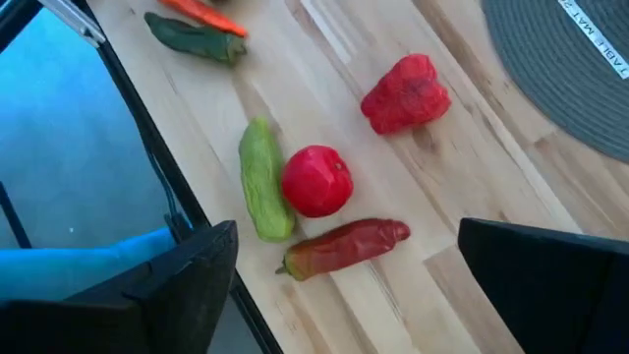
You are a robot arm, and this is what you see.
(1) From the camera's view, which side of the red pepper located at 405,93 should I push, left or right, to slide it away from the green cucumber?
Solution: Left
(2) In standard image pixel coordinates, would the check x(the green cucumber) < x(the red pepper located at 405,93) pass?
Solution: Yes
